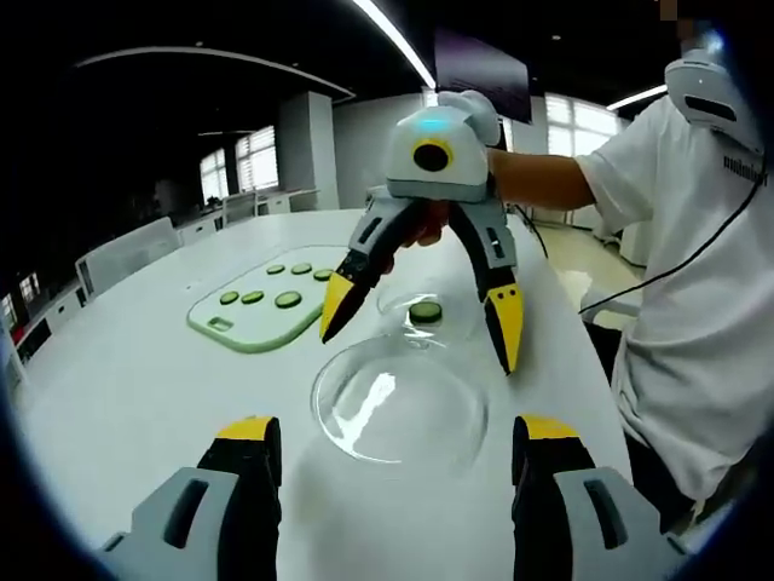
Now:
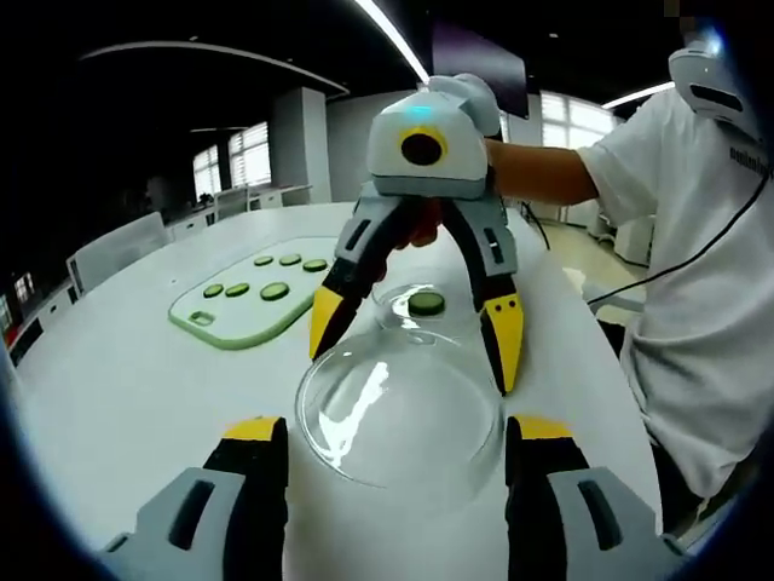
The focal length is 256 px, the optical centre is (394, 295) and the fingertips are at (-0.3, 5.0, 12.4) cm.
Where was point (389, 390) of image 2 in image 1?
[395, 390]
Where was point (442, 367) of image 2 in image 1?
[439, 370]
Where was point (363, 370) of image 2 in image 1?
[369, 372]
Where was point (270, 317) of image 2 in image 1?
[285, 324]
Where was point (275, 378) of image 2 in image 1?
[288, 379]
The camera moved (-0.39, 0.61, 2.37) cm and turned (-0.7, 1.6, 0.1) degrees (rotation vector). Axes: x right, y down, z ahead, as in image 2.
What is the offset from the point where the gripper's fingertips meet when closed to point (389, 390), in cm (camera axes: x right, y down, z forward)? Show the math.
Same point in image 1: (395, 390)
Lens distortion: small
Corrected for the turn = (395, 390) rotated by (0.7, -1.6, -0.1) degrees = (388, 386)
Shift in y = 386 - 390 = -4 px, too small to triangulate
Depth ≈ 14.1 cm
Right of the camera ≈ -0.3 cm
Down from the camera ≈ 5.5 cm
From the fingertips = (right, down, depth) - fingertips = (-0.3, 5.5, 14.1) - (-0.3, 5.0, 12.4) = (0.0, 0.5, 1.7) cm
Between the fingers? no
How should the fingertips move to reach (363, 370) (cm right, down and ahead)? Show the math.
Same point in image 1: (369, 372)
Lens distortion: small
Corrected for the turn = (369, 372) rotated by (0.7, -1.6, -0.1) degrees = (362, 369)
Shift in x = 362 - 363 = -1 px, too small to triangulate
Depth ≈ 15.6 cm
Right of the camera ≈ -2.0 cm
Down from the camera ≈ 4.8 cm
From the fingertips = (right, down, depth) - fingertips = (-2.0, 4.8, 15.6) - (-0.3, 5.0, 12.4) = (-1.7, -0.2, 3.2) cm
Between the fingers? no
